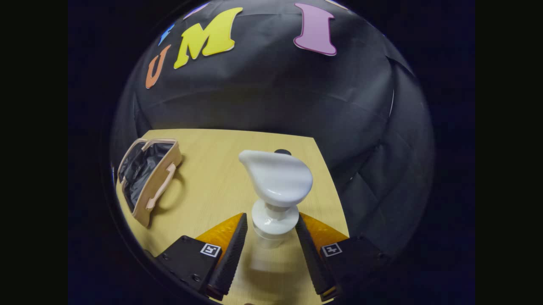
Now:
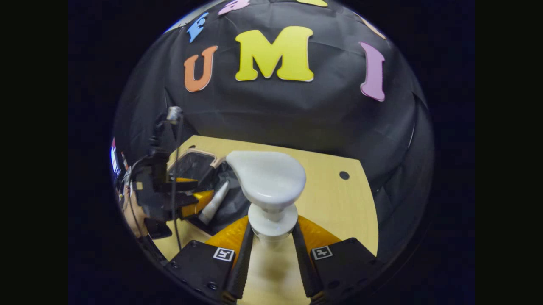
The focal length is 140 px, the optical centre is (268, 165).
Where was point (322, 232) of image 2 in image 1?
on the gripper
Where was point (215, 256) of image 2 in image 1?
on the gripper
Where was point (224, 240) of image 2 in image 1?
on the gripper
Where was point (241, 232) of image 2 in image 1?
on the gripper
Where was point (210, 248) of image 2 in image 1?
on the gripper
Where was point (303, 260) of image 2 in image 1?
on the gripper
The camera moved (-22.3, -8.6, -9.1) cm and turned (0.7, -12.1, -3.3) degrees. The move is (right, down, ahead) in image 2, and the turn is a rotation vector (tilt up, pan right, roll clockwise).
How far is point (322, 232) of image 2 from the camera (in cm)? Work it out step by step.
Match in image 1: it moves with the camera, so can't triangulate
Estimated depth ≈ 9.5 cm
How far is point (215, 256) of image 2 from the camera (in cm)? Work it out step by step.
Match in image 1: it moves with the camera, so can't triangulate
Estimated depth ≈ 6.1 cm
